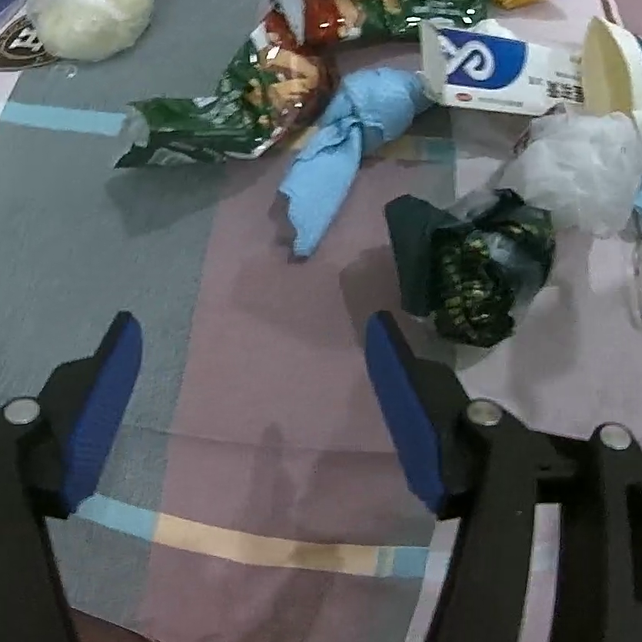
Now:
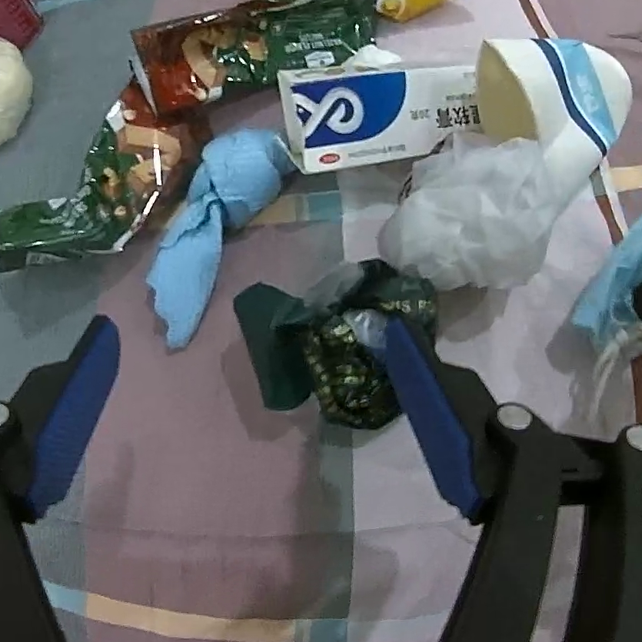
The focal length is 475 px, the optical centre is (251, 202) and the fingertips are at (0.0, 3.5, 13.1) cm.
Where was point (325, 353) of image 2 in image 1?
[462, 265]
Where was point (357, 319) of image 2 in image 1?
[490, 237]
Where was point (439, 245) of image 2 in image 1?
[557, 186]
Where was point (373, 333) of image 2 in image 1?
[502, 252]
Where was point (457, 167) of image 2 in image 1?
[571, 126]
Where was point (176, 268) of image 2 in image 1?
[311, 180]
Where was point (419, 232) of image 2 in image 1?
[541, 173]
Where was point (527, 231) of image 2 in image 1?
[625, 187]
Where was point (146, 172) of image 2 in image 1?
[287, 91]
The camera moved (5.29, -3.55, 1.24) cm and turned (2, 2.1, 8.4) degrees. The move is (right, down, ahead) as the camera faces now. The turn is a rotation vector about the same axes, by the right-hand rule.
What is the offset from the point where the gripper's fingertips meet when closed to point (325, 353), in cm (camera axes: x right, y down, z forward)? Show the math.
Match in image 1: (462, 265)
Lens distortion: too large to triangulate
Estimated depth ≈ 15.9 cm
Right of the camera ≈ 2.6 cm
Down from the camera ≈ 5.3 cm
From the fingertips = (right, down, depth) − fingertips = (2.6, 5.3, 15.9) − (0.0, 3.5, 13.1) = (2.6, 1.8, 2.8) cm
Would the fingertips close on that exact spot? no
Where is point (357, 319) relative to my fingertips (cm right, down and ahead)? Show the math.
Match in image 1: (490, 237)
Lens distortion: too large to triangulate
Estimated depth ≈ 16.0 cm
Right of the camera ≈ 3.7 cm
Down from the camera ≈ 4.1 cm
From the fingertips = (right, down, depth) − fingertips = (3.7, 4.1, 16.0) − (0.0, 3.5, 13.1) = (3.7, 0.6, 2.9) cm
Would the fingertips close on that exact spot? no
